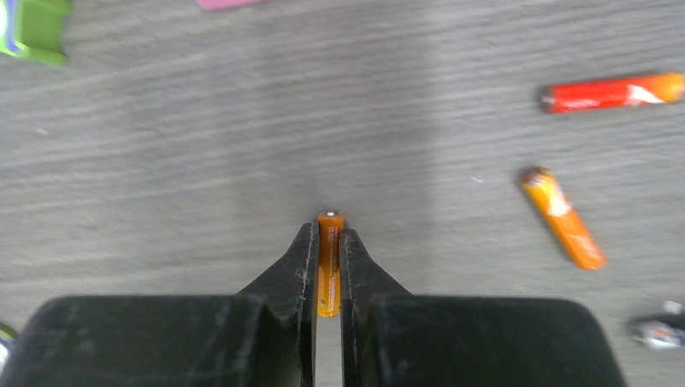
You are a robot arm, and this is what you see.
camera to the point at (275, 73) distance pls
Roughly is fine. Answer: Along the camera's viewing axis, the point at (275, 73) is 0.15 meters out.
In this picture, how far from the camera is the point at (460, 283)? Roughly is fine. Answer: The point at (460, 283) has a depth from the camera of 0.15 meters.
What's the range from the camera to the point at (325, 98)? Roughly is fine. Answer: From the lens, the point at (325, 98) is about 0.15 meters away.
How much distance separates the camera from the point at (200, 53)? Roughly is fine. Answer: The point at (200, 53) lies at roughly 0.15 meters from the camera.
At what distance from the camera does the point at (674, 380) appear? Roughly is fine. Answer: Relative to the camera, the point at (674, 380) sits at a depth of 0.16 meters.
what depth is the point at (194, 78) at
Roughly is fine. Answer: The camera sees the point at (194, 78) at a depth of 0.15 meters.
